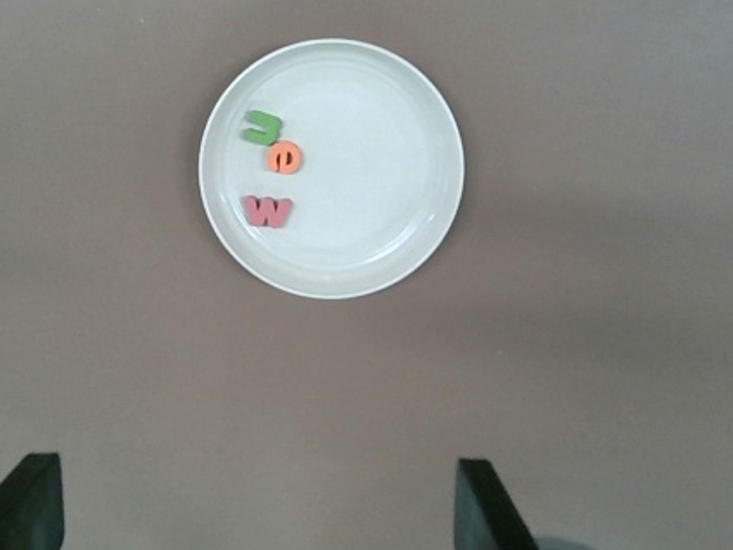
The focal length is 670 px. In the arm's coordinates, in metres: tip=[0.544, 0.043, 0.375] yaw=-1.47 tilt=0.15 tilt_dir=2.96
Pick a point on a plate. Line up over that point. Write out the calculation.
Plate: pixel (376, 184)
Where the gripper would land: (309, 182)
Offset right in the picture ≈ 0.052 m
Offset up in the picture ≈ -0.001 m
Picture right, in the arm's axes = (cos(yaw), sin(yaw)) = (cos(-1.47), sin(-1.47)) = (0.101, -0.995)
Picture up, in the arm's axes = (-sin(yaw), cos(yaw)) = (0.995, 0.101)
Move = offset right * picture right + offset up * picture up = 0.052 * (0.101, -0.995) + (-0.001) * (0.995, 0.101) = (0.004, -0.052) m
Target = tip + move = (0.544, 0.043) + (0.004, -0.052) = (0.548, -0.009) m
Distance to move = sqrt(0.004^2 + (-0.052)^2) = 0.052 m
Lined up before the move (within 0.02 m)? 0.052 >= 0.02, so no
